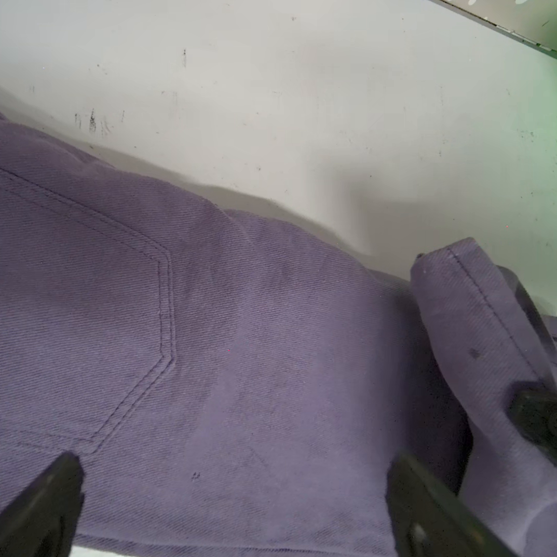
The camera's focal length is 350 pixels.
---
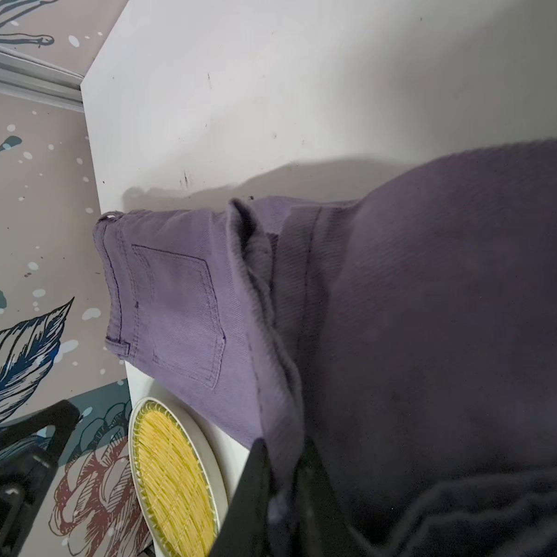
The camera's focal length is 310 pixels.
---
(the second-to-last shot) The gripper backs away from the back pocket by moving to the right.
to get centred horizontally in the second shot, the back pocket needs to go right.
